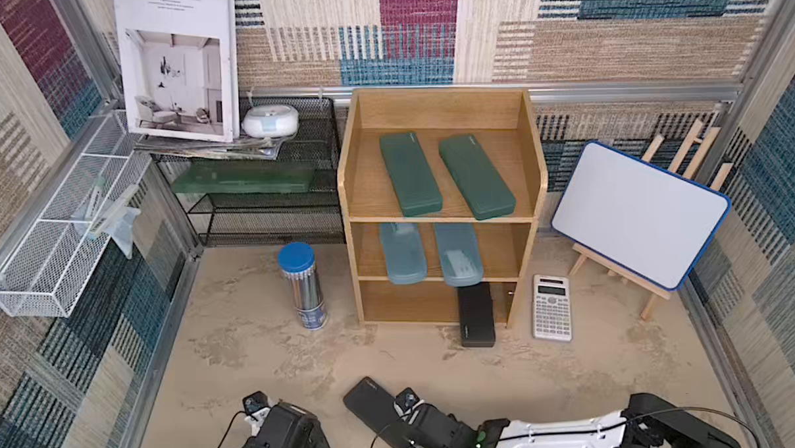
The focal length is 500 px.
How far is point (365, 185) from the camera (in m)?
0.87
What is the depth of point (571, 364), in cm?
100.5
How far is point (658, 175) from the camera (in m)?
0.95
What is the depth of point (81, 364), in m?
0.86
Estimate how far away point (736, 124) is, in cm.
99.8
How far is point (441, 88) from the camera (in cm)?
96.0
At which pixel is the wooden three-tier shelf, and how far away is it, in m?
(443, 189), 0.853 m
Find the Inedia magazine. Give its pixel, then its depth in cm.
(178, 8), 77.3 cm
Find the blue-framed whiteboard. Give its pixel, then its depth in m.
(659, 224), 0.934 m
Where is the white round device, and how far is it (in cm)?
(266, 121), 88.7 cm
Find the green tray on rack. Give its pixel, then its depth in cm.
(199, 176), 100.8 cm
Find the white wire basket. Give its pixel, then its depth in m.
(47, 267), 0.722 m
